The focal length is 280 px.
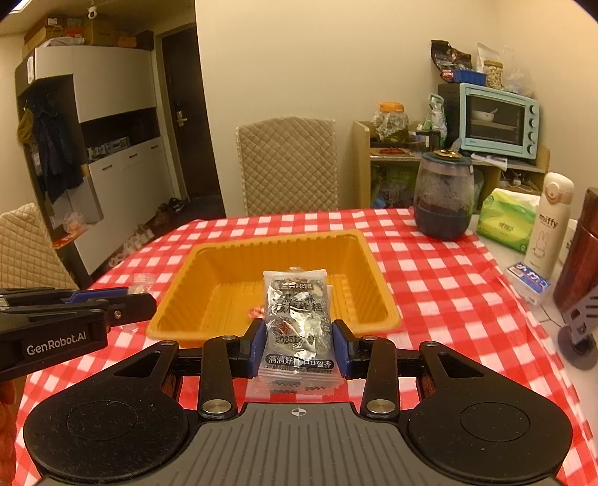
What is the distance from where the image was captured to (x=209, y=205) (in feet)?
9.94

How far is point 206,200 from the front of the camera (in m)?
3.16

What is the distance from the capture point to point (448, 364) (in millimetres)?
75

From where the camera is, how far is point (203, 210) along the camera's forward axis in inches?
115.68

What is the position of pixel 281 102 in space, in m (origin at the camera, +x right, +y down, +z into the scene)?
(-0.086, -0.769, 1.225)

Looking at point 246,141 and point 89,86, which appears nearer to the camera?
point 246,141

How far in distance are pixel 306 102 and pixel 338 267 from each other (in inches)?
43.14

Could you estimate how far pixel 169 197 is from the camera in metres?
2.96

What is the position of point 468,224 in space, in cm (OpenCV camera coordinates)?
(33.8, -6.8, 48.2)

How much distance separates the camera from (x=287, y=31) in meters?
1.03

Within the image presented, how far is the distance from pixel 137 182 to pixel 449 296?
9.234ft

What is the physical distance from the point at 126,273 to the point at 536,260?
805 millimetres

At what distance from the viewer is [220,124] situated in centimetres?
130.3

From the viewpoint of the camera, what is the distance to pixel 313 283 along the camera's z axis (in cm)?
16.0

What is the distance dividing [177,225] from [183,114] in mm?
1340

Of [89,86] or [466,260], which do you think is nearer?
[466,260]

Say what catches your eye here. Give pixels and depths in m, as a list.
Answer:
- silver snack packet (297,318): 0.142 m
